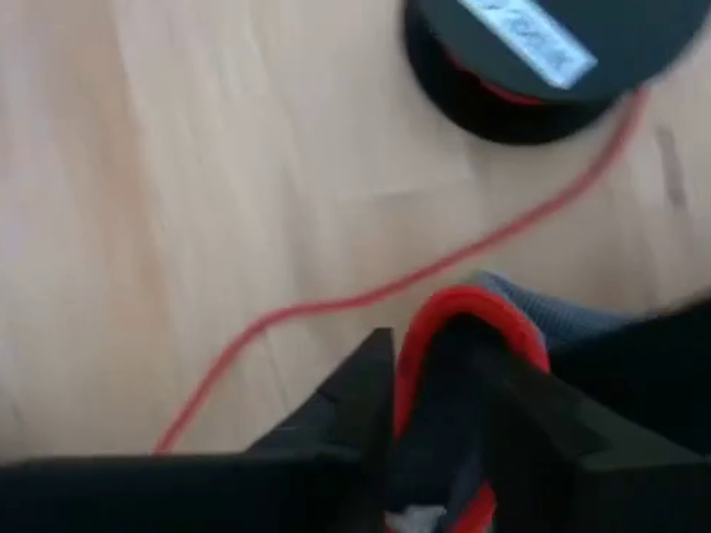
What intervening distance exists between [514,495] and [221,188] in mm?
103

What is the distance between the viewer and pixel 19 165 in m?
0.14

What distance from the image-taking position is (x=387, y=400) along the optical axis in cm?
8.0

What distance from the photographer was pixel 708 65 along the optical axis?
0.13m

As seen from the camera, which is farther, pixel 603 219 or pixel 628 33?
pixel 603 219

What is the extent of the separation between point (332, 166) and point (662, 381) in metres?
0.10

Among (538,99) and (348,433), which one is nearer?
(348,433)

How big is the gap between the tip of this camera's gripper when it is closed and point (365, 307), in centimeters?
2.9

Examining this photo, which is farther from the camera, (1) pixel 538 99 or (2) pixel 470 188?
(2) pixel 470 188

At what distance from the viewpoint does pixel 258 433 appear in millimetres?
132

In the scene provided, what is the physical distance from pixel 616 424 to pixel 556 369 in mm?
53

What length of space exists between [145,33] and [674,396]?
0.17m

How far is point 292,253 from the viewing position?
133mm

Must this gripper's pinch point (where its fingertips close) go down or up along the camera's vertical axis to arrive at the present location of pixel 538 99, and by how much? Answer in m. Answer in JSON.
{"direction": "up", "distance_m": 0.054}

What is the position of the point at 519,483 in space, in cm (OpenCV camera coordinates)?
(2.6, 3.4, 7.3)

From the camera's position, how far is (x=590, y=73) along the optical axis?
9.5 centimetres

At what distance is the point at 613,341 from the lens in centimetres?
11.2

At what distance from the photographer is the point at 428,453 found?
108 mm

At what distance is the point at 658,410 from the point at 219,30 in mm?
150

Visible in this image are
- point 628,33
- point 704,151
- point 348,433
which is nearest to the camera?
point 348,433

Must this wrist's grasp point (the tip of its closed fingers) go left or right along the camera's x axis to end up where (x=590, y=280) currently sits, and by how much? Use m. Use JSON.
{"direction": "right", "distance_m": 0.047}

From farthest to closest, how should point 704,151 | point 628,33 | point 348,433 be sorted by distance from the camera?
point 704,151, point 628,33, point 348,433

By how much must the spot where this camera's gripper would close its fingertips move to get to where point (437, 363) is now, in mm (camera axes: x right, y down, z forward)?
(1, 3, 2)

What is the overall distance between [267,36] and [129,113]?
43 millimetres

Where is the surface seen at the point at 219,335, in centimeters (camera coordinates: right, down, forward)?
(-3.7, 1.9, 13.3)

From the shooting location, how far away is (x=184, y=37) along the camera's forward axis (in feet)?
0.44

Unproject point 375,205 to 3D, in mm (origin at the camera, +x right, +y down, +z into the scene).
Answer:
(6, -17, 132)
